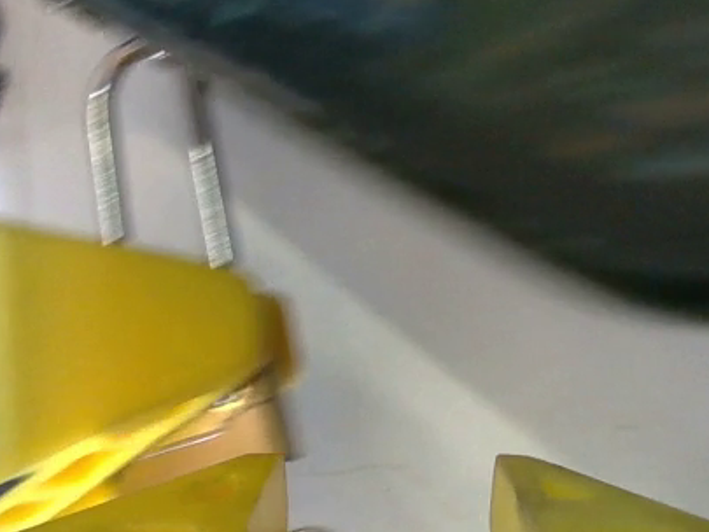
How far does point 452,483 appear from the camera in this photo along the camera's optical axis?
0.458ft

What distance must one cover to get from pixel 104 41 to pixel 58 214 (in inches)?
3.61

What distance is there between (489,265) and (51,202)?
0.295 metres

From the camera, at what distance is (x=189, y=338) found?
95mm

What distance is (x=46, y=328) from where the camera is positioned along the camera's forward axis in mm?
88

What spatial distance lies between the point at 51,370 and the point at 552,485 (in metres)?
0.063

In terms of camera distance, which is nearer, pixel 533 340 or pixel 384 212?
pixel 533 340

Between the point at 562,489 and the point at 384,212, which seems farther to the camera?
the point at 384,212

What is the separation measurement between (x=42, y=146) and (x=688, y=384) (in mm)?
370

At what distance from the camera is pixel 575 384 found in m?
0.119

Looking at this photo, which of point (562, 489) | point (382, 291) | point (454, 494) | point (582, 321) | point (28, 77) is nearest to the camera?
point (562, 489)

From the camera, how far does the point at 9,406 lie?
0.278ft

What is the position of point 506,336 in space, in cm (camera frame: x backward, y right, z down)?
(-13.1, 2.9, 1.3)

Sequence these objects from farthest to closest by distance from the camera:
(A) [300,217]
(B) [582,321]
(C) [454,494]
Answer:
(A) [300,217] → (C) [454,494] → (B) [582,321]

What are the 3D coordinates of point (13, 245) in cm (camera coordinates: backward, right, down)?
(-9.0, -4.4, -0.3)

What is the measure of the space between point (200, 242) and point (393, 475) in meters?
0.112

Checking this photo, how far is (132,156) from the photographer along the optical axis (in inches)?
11.11

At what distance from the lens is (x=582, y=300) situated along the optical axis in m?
0.119

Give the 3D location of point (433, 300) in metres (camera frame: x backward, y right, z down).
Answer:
(-0.147, 0.017, 0.007)

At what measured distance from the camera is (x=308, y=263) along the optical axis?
182 millimetres

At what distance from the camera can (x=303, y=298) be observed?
0.601ft

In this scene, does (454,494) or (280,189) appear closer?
(454,494)
